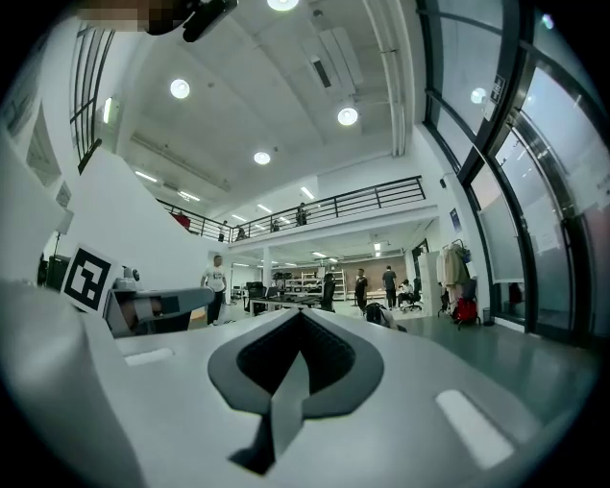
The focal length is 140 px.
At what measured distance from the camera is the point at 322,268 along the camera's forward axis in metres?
3.77

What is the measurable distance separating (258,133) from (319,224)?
359.3 cm

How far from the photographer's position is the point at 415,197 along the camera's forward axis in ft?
10.41

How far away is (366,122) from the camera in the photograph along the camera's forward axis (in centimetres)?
337.5

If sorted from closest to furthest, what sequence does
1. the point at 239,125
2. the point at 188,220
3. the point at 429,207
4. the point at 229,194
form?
the point at 429,207 < the point at 239,125 < the point at 188,220 < the point at 229,194

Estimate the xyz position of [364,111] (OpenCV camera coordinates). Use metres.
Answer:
(1.709, -3.735, 3.034)

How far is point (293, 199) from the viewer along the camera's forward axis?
6.97 metres

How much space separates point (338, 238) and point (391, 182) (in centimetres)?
221.0

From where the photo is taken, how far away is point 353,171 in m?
4.18

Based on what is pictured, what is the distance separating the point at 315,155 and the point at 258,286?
472.1 centimetres

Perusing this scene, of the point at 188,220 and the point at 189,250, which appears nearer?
the point at 189,250

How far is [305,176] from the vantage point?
15.594ft

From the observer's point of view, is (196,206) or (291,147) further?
(196,206)

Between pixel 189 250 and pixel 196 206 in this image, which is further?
pixel 196 206

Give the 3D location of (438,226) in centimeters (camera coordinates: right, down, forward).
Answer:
(323.8, -39.9, 276.4)

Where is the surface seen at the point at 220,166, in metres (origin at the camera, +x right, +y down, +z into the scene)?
(-3.473, -3.150, 4.977)

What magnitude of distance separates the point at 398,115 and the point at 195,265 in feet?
20.77

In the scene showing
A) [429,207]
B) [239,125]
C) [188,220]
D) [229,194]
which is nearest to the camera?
[429,207]

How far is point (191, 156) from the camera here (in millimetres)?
4188

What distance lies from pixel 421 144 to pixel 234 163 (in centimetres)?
615.1

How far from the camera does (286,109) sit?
321.7 cm

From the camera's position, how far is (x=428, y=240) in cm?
355.9

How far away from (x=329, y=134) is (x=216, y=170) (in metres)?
4.75
